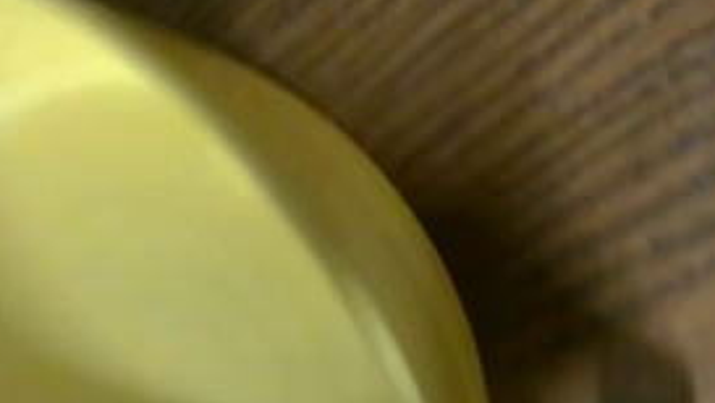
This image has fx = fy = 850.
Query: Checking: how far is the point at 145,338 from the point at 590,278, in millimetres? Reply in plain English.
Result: Somewhere around 61 mm.
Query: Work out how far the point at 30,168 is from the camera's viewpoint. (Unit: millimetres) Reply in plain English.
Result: Maybe 122 mm.
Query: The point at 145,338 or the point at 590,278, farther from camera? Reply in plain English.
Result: It's the point at 145,338.
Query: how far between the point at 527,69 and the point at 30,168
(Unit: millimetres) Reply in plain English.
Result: My estimate is 69 mm.
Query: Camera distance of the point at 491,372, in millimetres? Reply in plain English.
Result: The point at 491,372 sits about 110 mm away.
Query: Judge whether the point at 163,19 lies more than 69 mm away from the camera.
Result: yes
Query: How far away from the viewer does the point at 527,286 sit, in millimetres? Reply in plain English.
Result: 105 mm.
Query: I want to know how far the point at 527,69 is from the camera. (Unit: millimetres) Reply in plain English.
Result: Depth: 100 mm.
